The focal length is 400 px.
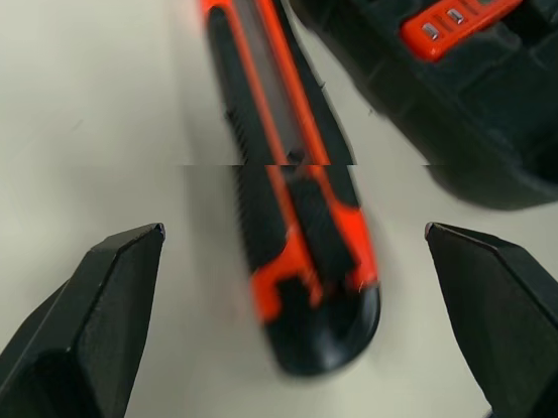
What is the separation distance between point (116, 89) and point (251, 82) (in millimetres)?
46

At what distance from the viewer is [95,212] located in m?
0.12

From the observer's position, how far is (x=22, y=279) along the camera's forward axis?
0.11m

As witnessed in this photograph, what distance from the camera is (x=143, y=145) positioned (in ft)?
0.42

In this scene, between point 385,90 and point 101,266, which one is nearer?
point 101,266

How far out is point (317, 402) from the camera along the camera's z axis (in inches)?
4.64

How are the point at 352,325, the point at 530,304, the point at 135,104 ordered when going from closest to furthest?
the point at 530,304 < the point at 352,325 < the point at 135,104

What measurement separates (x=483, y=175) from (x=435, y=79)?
3.7cm

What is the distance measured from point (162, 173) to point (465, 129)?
9.9 centimetres

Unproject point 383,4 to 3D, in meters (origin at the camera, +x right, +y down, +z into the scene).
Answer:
(0.039, -0.077, 0.152)

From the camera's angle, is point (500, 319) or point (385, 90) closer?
point (500, 319)

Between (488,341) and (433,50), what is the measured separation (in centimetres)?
10.7

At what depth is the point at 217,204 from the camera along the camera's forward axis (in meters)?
0.13

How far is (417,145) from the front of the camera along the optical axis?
0.15 m

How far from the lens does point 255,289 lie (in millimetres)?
114

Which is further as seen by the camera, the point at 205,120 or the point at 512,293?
the point at 205,120

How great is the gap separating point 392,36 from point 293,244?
0.08 metres

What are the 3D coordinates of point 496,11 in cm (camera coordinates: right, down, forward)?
(8.6, -7.9, 16.2)

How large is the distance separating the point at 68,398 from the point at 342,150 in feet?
0.34

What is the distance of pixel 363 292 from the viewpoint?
10.9cm

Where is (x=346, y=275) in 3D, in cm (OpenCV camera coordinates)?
(1.8, 1.8, 10.9)

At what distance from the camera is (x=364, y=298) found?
0.11 metres

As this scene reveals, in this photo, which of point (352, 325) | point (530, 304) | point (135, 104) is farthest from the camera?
point (135, 104)
